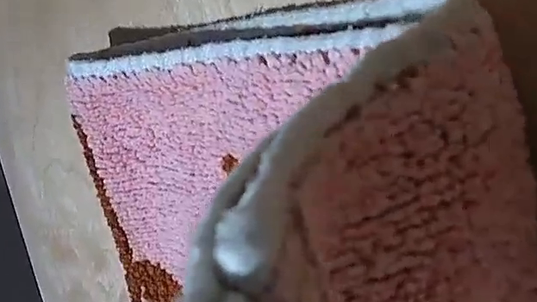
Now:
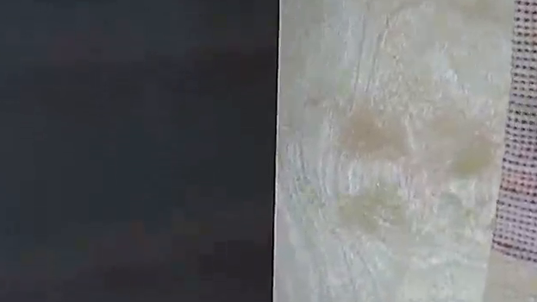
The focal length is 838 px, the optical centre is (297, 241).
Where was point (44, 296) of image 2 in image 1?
out of view
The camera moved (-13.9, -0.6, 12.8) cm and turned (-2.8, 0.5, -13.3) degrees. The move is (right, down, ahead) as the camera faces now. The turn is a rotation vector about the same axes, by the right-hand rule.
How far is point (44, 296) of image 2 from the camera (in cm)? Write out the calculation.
In image 1: out of view, so can't triangulate
Depth ≈ 87.4 cm
